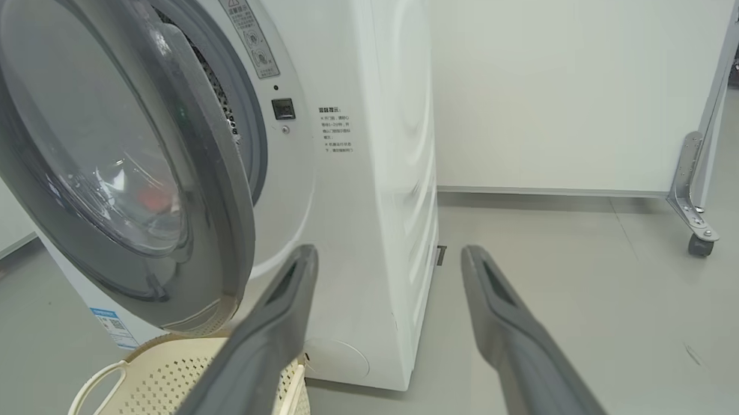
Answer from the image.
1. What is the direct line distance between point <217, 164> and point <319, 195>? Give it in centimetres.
~15.3 cm
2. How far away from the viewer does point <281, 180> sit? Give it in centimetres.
~42.4 cm
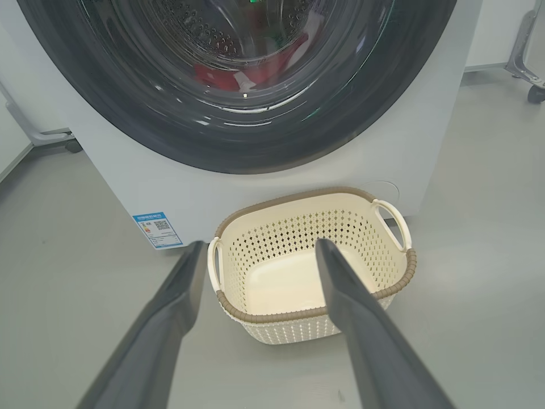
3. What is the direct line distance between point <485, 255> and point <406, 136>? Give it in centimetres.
~27.9 cm
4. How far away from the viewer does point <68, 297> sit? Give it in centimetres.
~53.0 cm
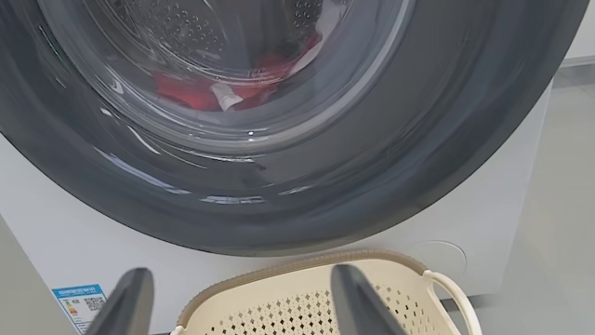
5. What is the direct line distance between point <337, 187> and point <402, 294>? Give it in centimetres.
~16.8 cm
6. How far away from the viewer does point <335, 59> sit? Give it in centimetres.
~43.5 cm
